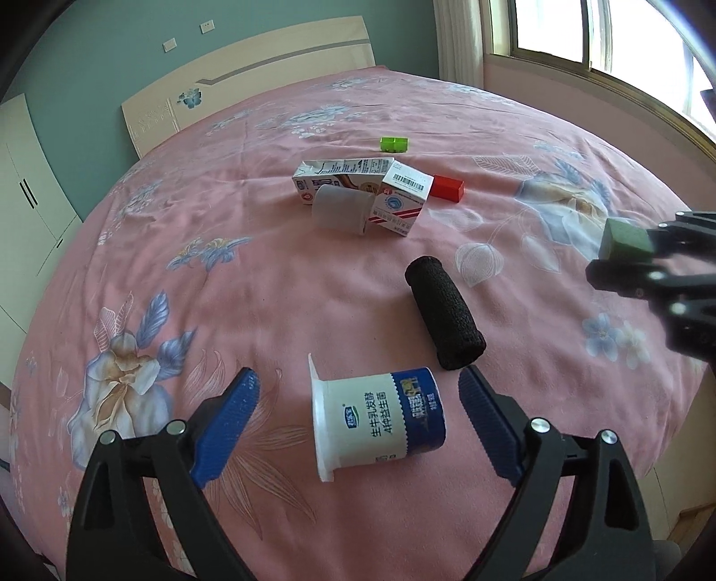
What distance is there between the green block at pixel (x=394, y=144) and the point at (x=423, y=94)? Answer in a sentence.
Going straight from the green block at pixel (x=394, y=144) to the point at (x=423, y=94) covers 54.2 cm.

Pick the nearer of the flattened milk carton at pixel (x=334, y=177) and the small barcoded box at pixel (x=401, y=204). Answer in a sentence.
In this photo, of the flattened milk carton at pixel (x=334, y=177) and the small barcoded box at pixel (x=401, y=204), the one closer to the camera is the small barcoded box.

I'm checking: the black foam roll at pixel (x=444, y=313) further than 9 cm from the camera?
Yes

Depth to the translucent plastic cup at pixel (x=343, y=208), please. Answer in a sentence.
The distance between the camera and the translucent plastic cup at pixel (x=343, y=208) comes out to 27.3 cm.

